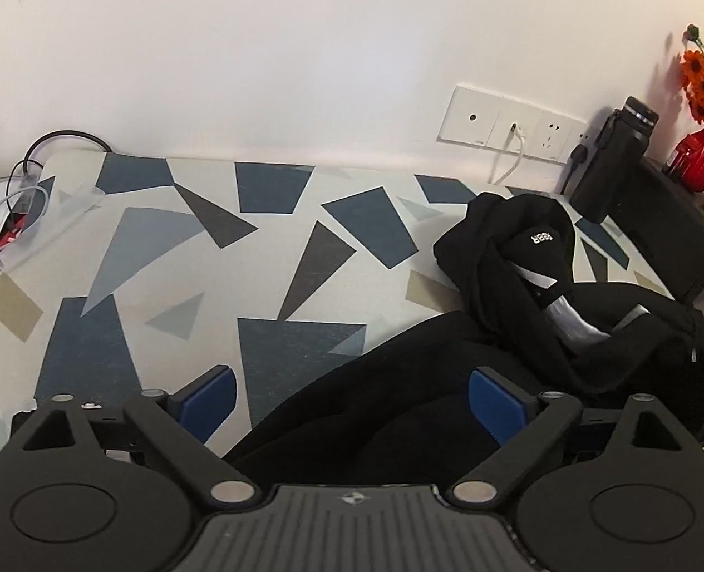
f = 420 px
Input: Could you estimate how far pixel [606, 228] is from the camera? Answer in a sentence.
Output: The distance from the camera to pixel [606, 228] is 701 mm.
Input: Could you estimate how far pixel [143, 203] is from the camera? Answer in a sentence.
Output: The distance from the camera to pixel [143, 203] is 432 mm.
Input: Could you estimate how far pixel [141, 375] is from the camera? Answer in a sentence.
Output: The distance from the camera to pixel [141, 375] is 292 mm.
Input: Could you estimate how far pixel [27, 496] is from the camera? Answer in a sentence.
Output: The distance from the camera to pixel [27, 496] is 46 mm.
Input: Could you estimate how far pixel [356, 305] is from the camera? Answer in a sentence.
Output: The distance from the camera to pixel [356, 305] is 403 mm.
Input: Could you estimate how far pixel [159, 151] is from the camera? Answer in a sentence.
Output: The distance from the camera to pixel [159, 151] is 503 mm.
